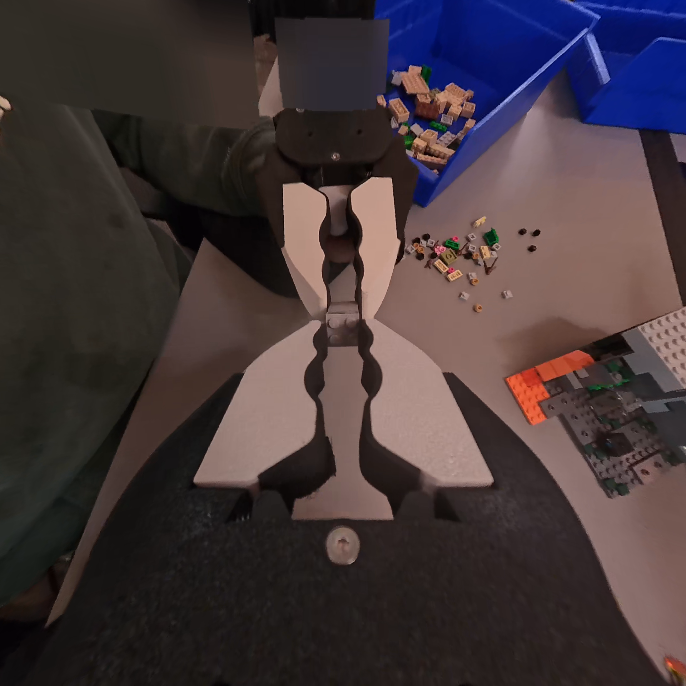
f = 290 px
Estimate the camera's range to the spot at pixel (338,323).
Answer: About 13.8 centimeters from the camera.
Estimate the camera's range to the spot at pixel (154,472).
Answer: About 6.5 centimeters from the camera.
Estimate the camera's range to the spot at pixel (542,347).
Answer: About 30.6 centimeters from the camera.
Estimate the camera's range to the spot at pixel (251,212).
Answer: About 29.8 centimeters from the camera.
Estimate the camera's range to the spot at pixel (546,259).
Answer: About 34.5 centimeters from the camera.
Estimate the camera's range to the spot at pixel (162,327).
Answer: About 27.8 centimeters from the camera.
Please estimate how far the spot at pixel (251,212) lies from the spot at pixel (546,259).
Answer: They're about 34.4 centimeters apart.
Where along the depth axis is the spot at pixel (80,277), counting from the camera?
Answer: 20.5 centimeters from the camera.
